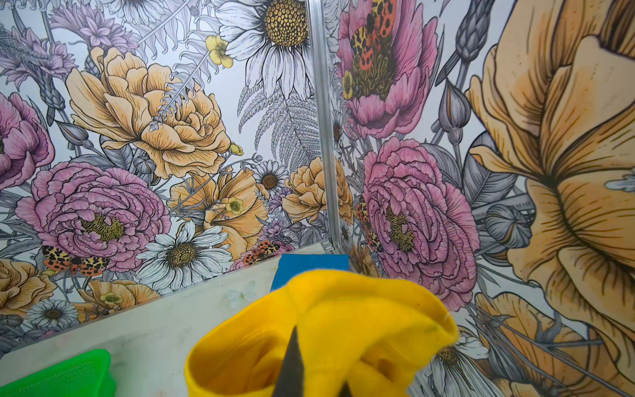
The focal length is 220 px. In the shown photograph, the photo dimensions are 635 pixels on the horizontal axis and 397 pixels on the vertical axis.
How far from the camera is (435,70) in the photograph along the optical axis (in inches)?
11.85

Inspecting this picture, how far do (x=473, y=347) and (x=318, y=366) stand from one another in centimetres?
44.0

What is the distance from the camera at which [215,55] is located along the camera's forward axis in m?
0.56

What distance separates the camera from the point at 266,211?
818 mm

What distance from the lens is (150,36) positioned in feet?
1.67

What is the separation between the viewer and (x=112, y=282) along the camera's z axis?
76.1 centimetres

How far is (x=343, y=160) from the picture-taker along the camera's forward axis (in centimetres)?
68.1

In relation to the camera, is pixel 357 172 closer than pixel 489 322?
No

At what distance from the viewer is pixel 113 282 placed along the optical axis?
2.503 feet

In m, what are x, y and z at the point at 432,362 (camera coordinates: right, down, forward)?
(0.277, 0.325, 0.505)

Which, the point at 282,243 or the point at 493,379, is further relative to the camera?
the point at 282,243

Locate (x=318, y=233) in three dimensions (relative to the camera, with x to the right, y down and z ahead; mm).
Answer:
(31, 94, 949)

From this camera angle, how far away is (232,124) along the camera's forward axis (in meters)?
0.64

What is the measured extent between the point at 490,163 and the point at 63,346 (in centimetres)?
120.5

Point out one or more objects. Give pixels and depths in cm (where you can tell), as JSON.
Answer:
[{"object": "green perforated basket", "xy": [68, 371], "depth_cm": 56.7}, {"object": "blue t-shirt", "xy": [311, 263]}]

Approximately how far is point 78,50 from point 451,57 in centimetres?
72.6

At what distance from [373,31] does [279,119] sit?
1.146ft

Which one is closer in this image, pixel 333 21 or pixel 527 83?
pixel 527 83
